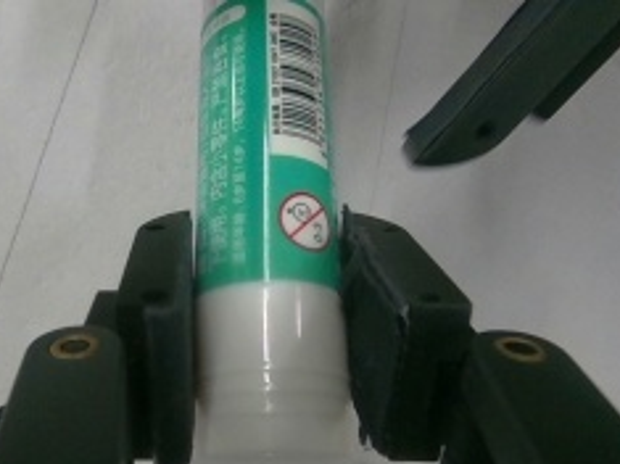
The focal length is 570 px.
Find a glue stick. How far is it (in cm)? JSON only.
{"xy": [270, 341], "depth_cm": 8.3}
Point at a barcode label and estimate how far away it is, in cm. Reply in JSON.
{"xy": [299, 130], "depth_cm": 8.9}
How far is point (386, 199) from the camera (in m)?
0.163
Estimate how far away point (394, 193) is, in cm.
16.4
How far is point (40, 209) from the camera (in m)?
0.154
